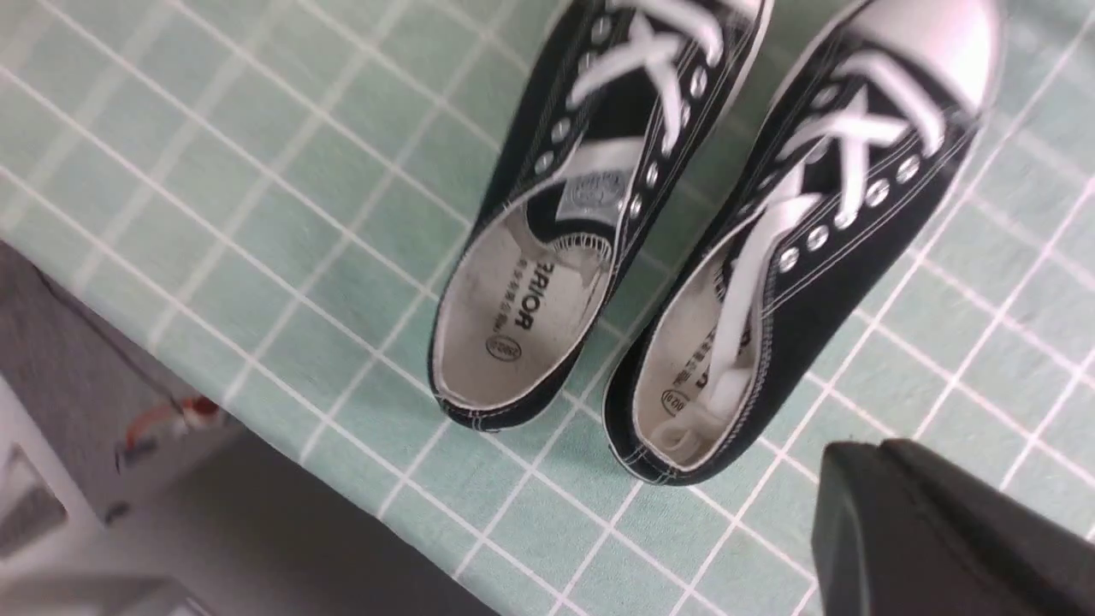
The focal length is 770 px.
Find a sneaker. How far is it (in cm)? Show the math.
Position in the image: (644, 62)
Edges: (505, 145), (647, 230)
Size in the image = √((647 − 505)² + (230 − 145)²) = 165 px
Real size ≈ 7.4 cm
Depth = focal length × real size ÷ size in the image = 770 × 7.4 ÷ 165 = 34.5 cm
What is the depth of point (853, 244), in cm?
31.6
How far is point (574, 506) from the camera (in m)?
0.38
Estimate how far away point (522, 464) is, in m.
0.39
